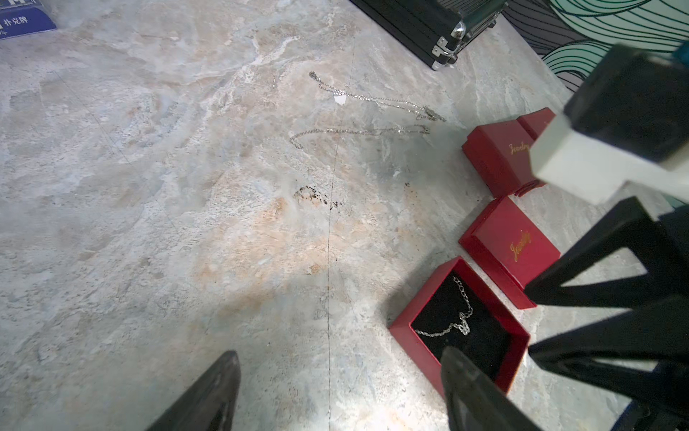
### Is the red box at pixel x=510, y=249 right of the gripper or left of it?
right

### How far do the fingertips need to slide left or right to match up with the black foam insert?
12.6 cm to the right

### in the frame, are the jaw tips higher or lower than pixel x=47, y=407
higher

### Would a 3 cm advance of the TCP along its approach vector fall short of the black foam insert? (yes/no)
yes

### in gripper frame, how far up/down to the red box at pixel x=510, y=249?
4.9 cm down

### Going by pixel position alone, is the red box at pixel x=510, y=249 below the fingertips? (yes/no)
no

